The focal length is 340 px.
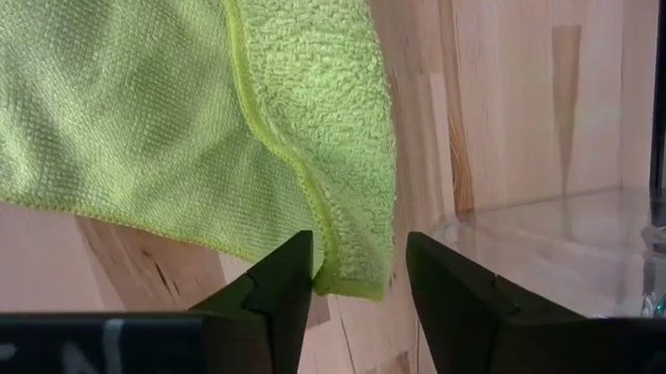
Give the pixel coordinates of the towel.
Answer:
[354,279]

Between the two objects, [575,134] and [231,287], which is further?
[575,134]

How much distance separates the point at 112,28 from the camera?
104 mm

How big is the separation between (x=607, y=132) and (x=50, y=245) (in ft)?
1.192

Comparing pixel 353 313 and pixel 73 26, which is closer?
pixel 73 26

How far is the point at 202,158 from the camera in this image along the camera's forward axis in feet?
0.403

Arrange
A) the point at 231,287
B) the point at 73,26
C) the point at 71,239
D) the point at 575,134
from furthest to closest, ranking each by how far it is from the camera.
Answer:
the point at 575,134 → the point at 71,239 → the point at 73,26 → the point at 231,287

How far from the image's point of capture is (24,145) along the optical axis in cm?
10.1

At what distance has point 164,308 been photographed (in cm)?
13.9

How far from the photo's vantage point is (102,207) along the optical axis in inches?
4.39

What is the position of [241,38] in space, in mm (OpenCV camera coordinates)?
(-32, -52, 115)

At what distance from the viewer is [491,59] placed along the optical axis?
20.3 cm

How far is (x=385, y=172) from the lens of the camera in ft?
0.395

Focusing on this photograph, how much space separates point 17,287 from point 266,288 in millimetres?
109

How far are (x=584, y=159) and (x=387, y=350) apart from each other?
0.699 ft

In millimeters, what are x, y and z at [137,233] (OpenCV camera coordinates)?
(-77, 17, 130)

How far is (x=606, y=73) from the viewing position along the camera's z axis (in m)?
0.259

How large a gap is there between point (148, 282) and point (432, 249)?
11.3 cm
